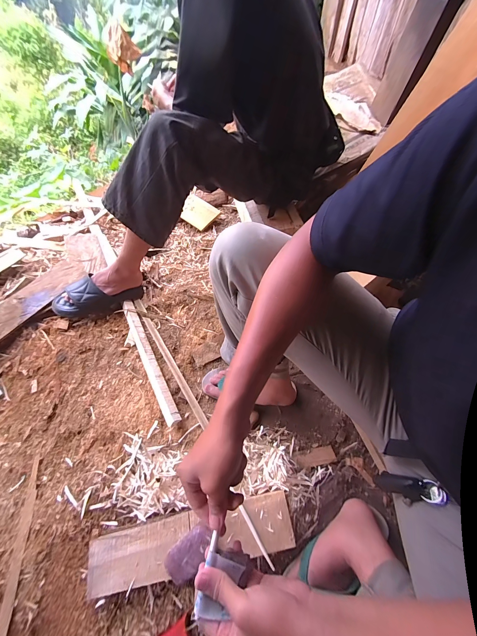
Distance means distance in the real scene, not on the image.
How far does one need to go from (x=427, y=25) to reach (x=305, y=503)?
133.8 centimetres

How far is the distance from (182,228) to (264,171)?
52.4cm

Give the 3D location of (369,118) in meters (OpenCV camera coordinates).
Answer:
(0.495, -0.753, 0.973)

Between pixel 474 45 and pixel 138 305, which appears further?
pixel 138 305

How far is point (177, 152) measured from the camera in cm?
59.3

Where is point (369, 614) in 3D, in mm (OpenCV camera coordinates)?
(133, 301, 262)

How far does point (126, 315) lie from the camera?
84.8 cm

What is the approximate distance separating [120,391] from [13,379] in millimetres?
321

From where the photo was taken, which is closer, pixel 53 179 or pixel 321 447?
pixel 321 447

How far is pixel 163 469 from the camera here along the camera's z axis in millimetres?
616

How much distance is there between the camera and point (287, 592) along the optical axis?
0.276 m

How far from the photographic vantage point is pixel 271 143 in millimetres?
748

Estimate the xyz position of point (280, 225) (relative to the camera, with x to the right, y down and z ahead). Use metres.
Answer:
(0.140, -0.309, 0.860)

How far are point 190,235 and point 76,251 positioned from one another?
17.65 inches

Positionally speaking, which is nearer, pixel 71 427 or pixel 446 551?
pixel 446 551

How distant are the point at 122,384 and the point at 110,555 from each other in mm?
363

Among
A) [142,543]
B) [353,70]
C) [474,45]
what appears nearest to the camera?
[474,45]

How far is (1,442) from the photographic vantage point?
0.657m

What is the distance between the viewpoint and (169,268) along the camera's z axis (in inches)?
39.78

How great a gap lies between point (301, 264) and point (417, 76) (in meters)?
0.980

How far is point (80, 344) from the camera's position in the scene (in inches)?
30.68

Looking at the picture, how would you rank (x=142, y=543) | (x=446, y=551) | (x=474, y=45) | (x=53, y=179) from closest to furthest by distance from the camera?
(x=446, y=551) < (x=474, y=45) < (x=142, y=543) < (x=53, y=179)

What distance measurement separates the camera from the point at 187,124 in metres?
0.586
